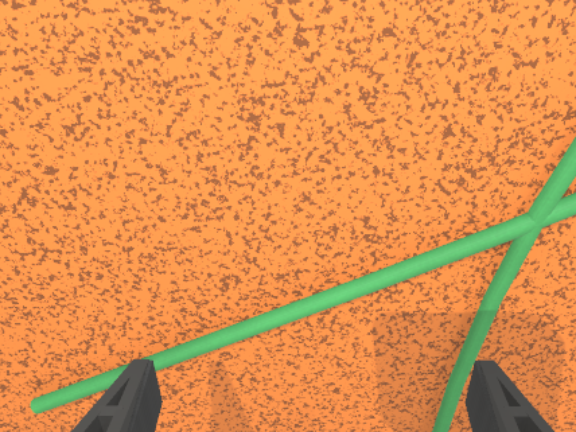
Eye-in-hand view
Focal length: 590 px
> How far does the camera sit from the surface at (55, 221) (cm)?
~14.7 cm
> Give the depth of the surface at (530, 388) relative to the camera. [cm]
~18.2 cm
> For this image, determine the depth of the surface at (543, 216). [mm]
~138 mm
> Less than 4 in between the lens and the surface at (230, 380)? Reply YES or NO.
NO
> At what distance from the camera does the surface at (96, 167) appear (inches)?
~5.4 in
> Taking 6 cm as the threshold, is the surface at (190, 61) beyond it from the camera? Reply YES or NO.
YES
